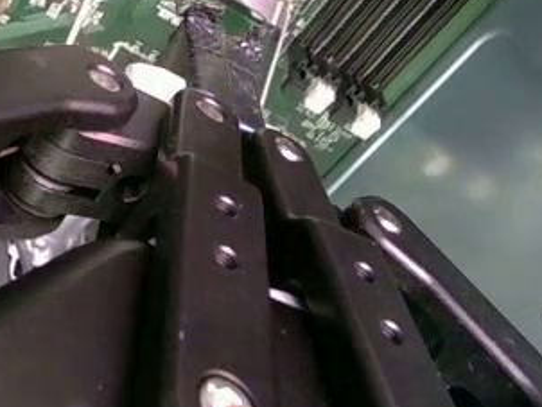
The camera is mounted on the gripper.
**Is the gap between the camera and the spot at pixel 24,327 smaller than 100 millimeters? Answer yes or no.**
yes

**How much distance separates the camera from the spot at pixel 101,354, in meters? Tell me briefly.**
The distance from the camera to the spot at pixel 101,354 is 0.072 meters.

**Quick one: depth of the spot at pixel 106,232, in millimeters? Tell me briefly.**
In camera coordinates, the spot at pixel 106,232 has a depth of 115 millimeters.

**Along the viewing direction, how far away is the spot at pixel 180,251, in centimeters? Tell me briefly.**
The z-distance from the camera to the spot at pixel 180,251 is 8.1 centimeters.

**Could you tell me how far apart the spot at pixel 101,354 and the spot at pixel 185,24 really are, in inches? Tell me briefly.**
Straight-line distance, the spot at pixel 101,354 to the spot at pixel 185,24: 4.0 inches.

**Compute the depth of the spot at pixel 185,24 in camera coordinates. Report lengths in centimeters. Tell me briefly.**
The spot at pixel 185,24 appears at a camera distance of 15.8 centimeters.

